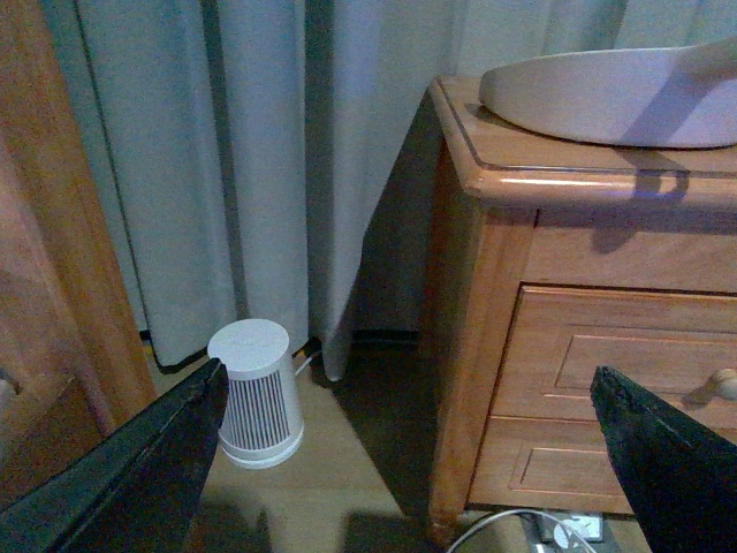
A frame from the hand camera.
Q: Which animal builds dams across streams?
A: The beaver
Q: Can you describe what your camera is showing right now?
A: My dark gripper fingers are near the floor of a room with pale blue-grey curtains, a white slatted cylinder, and a wooden cabinet with a large white basin on top.
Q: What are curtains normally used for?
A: They are used to block light and give privacy.
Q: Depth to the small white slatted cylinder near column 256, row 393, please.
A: 64.2 cm
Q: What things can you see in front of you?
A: Curtains, wooden drawers, a white basin, a white slatted cylinder, and cables
